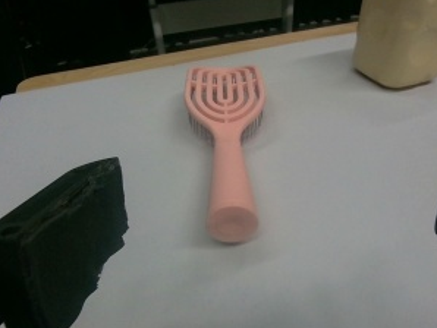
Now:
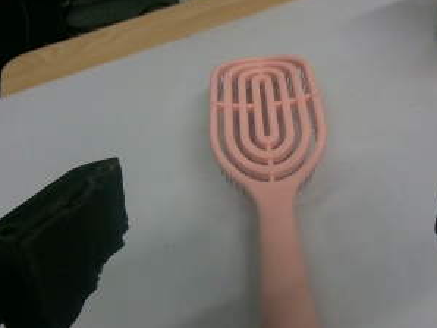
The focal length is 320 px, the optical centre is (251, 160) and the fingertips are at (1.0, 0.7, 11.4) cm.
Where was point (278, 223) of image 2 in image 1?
[228, 141]
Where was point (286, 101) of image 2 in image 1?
[240, 84]
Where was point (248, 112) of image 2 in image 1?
[213, 88]
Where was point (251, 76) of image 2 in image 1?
[217, 73]
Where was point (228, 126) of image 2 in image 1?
[198, 94]
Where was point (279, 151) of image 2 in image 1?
[232, 106]
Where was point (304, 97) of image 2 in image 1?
[252, 81]
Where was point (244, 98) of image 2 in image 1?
[210, 82]
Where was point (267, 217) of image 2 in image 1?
[221, 139]
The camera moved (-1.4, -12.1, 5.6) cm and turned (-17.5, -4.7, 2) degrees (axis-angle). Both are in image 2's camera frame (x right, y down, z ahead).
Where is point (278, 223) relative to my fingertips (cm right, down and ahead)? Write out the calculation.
Same point in image 1: (228, 141)
Lens distortion: small
With the camera's turn undone = (228, 141) rotated by (17.5, 4.7, -2) degrees = (251, 38)
Parallax in y = 38 - 223 = -185 px
Pixels from centre = 38 - 160 = -122 px
Depth = (focal length * move down - pixels from centre * move ahead) / parallax = (320 * (-12.1) - (-122) * 5.6) / (-185) = (-3872 - (-683.2)) / (-185) = -3188.8 / (-185) = 17.2 cm
Right of the camera = (x - centre x) * depth / focal length = (278 - 251) * 17.2 / 320 = 1.5 cm
Down from the camera = (y - centre y) * depth / focal length = (223 - 160) * 17.2 / 320 = 3.4 cm
From the fingertips = (right, down, depth) - fingertips = (1.5, 3.4, 17.2) - (1.0, 0.7, 11.4) = (0.5, 2.7, 5.8) cm
Is that point where the fingertips would close? no
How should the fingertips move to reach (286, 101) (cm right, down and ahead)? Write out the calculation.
Same point in image 1: (240, 84)
Lens distortion: small
With the camera's turn undone = (240, 84) rotated by (17.5, 4.7, -2) degrees = (262, -31)
Parallax in y = -31 - 101 = -132 px
Pixels from centre = -31 - 160 = -191 px
Depth = (focal length * move down - pixels from centre * move ahead) / parallax = (320 * (-12.1) - (-191) * 5.6) / (-132) = (-3872 - (-1069.6)) / (-132) = -2802.4 / (-132) = 21.2 cm
Right of the camera = (x - centre x) * depth / focal length = (286 - 251) * 21.2 / 320 = 2.3 cm
Down from the camera = (y - centre y) * depth / focal length = (101 - 160) * 21.2 / 320 = -3.9 cm
From the fingertips = (right, down, depth) - fingertips = (2.3, -3.9, 21.2) - (1.0, 0.7, 11.4) = (1.3, -4.6, 9.8) cm
Is that point where the fingertips would close? no
